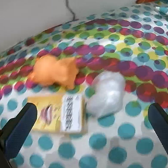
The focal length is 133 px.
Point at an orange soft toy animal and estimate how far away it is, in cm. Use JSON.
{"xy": [55, 73], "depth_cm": 19.3}
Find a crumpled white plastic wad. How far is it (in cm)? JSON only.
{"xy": [108, 94], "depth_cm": 16.3}
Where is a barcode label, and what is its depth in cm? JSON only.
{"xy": [72, 113], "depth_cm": 15.9}
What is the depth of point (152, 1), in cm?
37.8
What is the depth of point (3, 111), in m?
0.198
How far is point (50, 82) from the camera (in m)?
0.203
